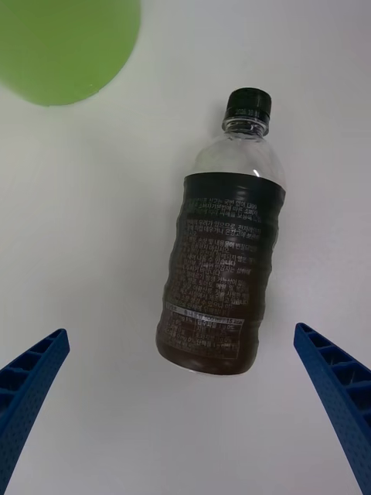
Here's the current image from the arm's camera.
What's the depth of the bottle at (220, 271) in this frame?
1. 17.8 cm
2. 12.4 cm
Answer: 1.
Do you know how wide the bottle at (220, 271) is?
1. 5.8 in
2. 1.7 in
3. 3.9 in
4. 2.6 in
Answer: 4.
